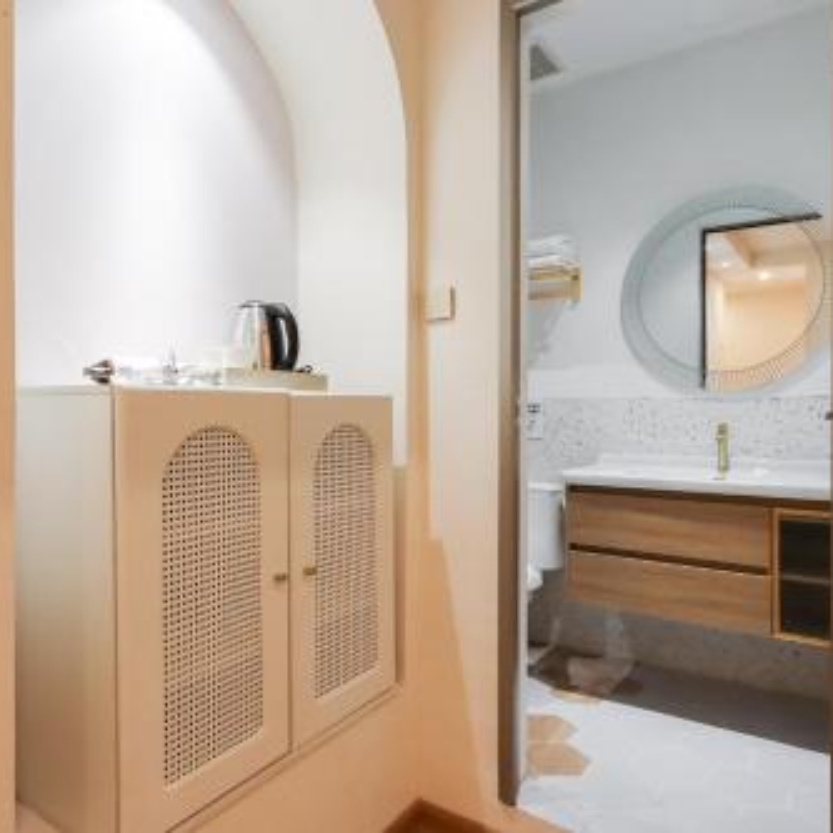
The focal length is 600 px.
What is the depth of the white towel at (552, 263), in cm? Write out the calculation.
Edges: (525, 265), (577, 263)
Actual size ≈ 23.7 cm
Apparent size = √((577 - 525)² + (265 - 263)²) = 52 px
Distance = focal length · actual size / apparent size = 600 · 23.7 / 52 = 273.5 cm
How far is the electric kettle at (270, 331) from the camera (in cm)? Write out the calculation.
Edges: (267, 301), (267, 370)
Actual size ≈ 17.2 cm
Apparent size = 370 - 301 = 69 px
Distance = focal length · actual size / apparent size = 600 · 17.2 / 69 = 149.6 cm
